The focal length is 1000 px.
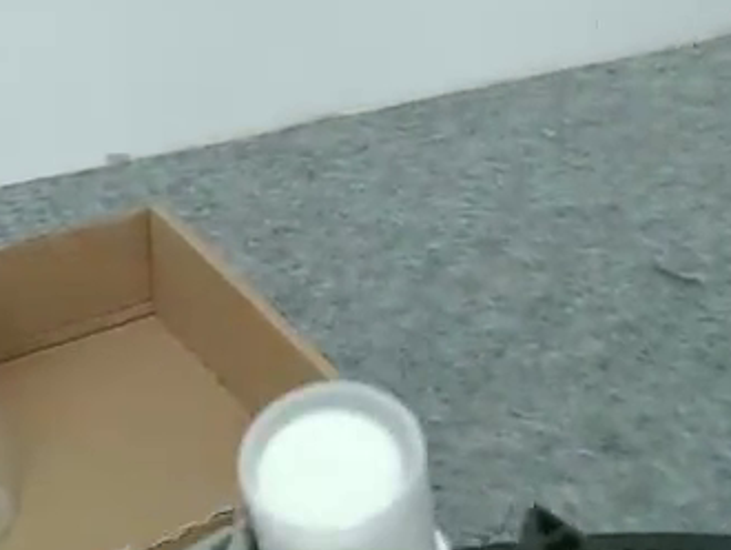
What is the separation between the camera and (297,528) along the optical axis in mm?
106

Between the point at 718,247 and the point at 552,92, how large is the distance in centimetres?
19.1

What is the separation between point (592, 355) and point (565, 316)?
1.25 inches

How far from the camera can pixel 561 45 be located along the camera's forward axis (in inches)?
28.91

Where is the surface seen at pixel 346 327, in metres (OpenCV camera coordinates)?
(-0.009, 0.026, 0.501)

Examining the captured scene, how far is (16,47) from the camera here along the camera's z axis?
21.73 inches

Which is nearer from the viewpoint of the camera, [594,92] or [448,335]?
[448,335]

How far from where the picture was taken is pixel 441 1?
666mm

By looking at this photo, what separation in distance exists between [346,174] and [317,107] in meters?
0.074

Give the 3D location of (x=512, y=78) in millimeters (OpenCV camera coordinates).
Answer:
(105, -139, 729)

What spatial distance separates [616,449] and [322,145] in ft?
0.940

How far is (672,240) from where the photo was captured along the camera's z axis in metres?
0.574

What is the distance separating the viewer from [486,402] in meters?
0.466

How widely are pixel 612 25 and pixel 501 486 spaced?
439 mm

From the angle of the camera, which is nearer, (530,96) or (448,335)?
(448,335)

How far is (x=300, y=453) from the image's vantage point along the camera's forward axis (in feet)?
0.364

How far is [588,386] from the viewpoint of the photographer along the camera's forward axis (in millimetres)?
477

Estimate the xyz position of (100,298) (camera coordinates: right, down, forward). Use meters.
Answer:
(-0.126, 0.011, 0.476)

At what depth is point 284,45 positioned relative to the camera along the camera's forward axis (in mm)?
627

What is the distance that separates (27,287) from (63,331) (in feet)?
0.107

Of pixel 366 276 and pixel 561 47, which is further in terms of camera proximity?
pixel 561 47
